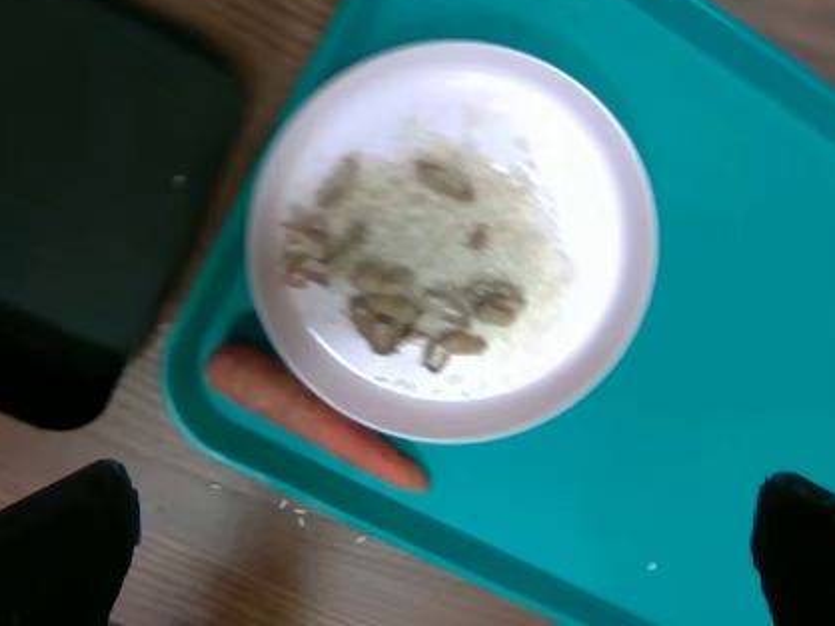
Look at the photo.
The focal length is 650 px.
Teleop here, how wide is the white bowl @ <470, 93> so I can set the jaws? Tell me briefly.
That'd be about 18.7 cm.

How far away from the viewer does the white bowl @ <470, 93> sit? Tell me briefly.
Somewhere near 29.4 cm.

